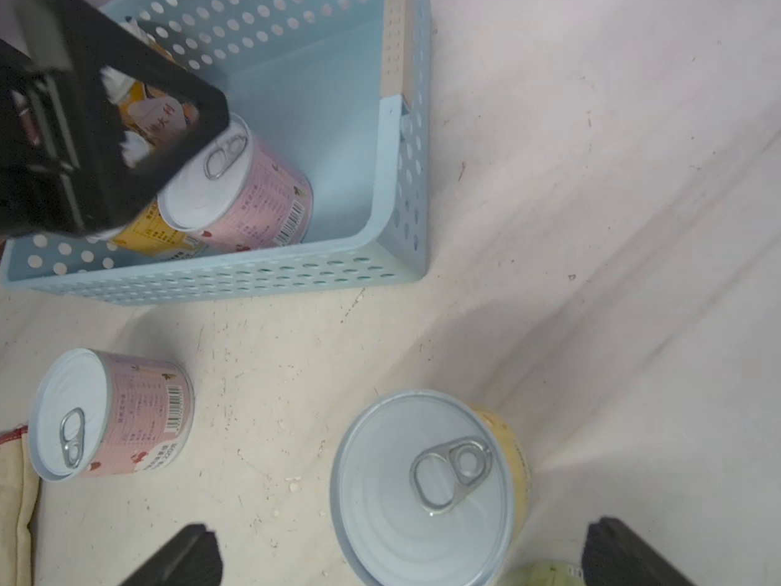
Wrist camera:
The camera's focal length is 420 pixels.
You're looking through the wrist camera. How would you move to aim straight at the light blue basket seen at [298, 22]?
Left 3.0 inches, up 4.9 inches.

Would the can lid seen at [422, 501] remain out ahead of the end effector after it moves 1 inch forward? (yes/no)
Yes.

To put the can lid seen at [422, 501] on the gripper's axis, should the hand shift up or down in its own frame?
Down.

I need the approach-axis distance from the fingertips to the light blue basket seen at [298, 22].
Approx. 12.1 inches.

